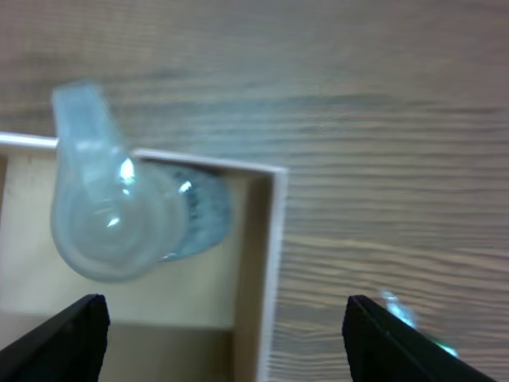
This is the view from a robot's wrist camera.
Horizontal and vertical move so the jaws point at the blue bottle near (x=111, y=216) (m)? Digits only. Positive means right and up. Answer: (-0.030, 0.024)
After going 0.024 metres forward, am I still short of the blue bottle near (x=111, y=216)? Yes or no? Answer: no
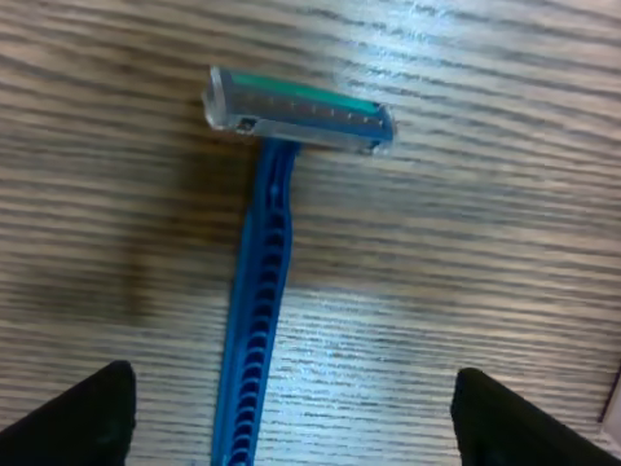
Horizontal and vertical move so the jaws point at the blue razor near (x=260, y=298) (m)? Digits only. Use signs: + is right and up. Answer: (-0.008, 0.012)
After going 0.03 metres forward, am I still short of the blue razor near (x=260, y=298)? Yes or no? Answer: no
